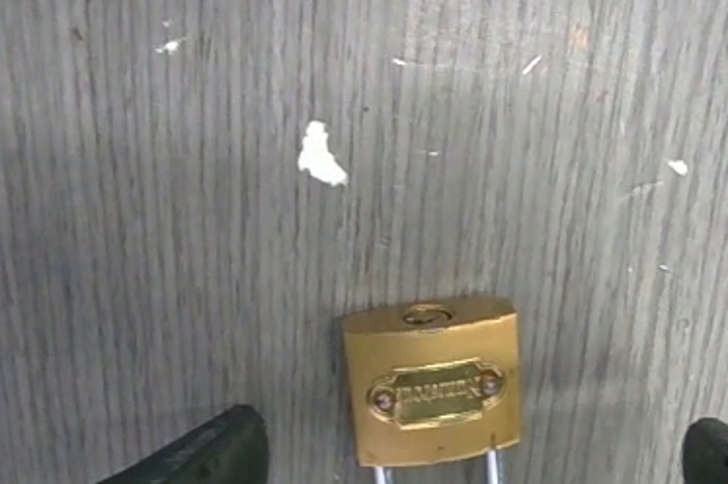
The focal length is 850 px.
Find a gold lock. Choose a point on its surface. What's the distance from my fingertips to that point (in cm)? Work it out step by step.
Where the fingertips would meet: at (469, 432), depth ≈ 14.9 cm
Gold lock: at (430, 350), depth ≈ 14.2 cm
Ahead = object depth - fingertip depth = 14.2 - 14.9 = -0.7 cm
Right of the fingertips ≈ -0.6 cm
Down from the fingertips ≈ -1.5 cm
Total distance = √(ahead² + right² + down²) = √((-0.7)² + (-0.6)² + (-1.5)²) = 1.8 cm
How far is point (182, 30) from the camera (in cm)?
12.4
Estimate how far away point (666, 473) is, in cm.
17.7
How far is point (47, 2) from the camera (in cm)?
11.9
